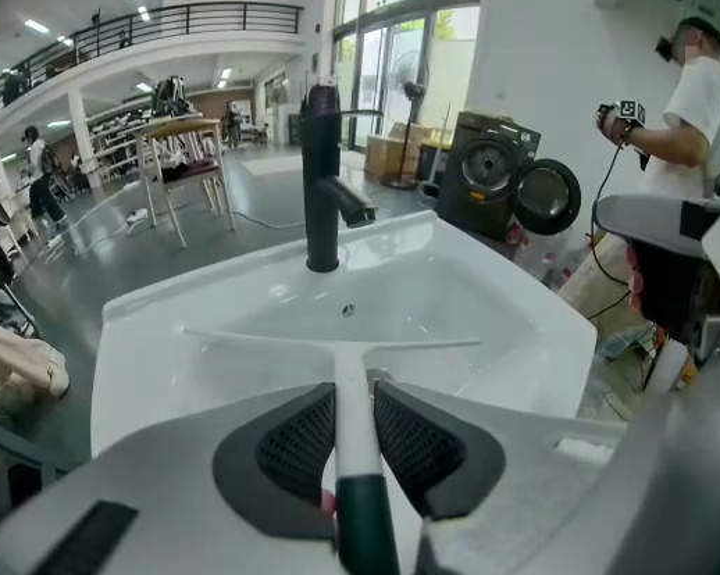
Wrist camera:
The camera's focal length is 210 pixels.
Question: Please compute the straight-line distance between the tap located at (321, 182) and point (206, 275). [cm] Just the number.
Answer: 18.7

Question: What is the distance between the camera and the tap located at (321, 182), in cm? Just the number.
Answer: 19.1

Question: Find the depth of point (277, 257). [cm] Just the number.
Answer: 27.8

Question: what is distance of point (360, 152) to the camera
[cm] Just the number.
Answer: 346.6

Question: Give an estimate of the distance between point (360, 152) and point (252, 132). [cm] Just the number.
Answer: 347.0

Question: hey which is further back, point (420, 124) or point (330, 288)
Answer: point (420, 124)

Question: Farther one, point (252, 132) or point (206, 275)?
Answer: point (252, 132)

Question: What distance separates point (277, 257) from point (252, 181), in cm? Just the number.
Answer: 227.6

